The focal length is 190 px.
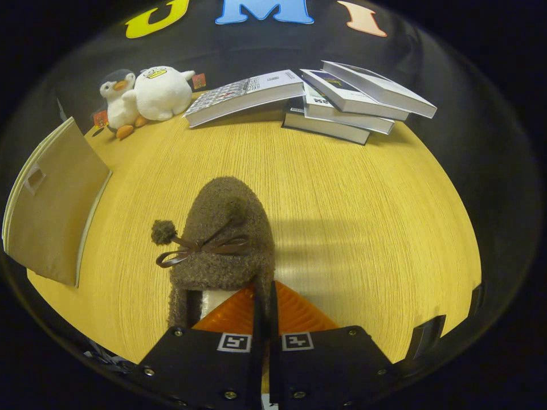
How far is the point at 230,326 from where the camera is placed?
0.256 feet

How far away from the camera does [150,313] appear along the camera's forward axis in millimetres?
154

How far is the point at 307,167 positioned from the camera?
268 millimetres

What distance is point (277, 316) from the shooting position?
9.0 cm

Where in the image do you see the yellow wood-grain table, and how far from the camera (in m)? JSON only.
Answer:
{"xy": [352, 228], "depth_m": 0.216}

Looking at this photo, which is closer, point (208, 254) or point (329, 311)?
point (208, 254)

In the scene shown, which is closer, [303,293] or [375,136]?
[303,293]

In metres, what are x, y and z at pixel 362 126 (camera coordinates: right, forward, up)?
(0.152, 0.268, 0.154)

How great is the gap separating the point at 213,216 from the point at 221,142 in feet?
0.69

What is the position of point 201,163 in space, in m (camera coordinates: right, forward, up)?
(-0.114, 0.278, 0.077)

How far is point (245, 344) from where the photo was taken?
5.8 centimetres

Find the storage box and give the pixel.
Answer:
(53,210)

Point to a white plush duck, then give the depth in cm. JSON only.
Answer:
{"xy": [161, 91], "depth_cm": 29.7}

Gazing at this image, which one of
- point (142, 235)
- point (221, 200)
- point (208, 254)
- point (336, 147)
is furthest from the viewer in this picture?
point (336, 147)

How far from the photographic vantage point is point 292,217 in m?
0.23

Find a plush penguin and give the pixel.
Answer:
[118,102]

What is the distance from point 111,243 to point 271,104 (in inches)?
17.60

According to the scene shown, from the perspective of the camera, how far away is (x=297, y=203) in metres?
0.24

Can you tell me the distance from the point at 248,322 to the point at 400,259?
0.678 feet

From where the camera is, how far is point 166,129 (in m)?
0.34

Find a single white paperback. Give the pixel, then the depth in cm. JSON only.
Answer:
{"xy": [244, 95], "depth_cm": 28.0}

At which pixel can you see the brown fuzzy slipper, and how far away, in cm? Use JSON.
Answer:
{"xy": [222, 239], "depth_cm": 13.6}

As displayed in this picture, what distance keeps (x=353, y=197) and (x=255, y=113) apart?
0.910ft
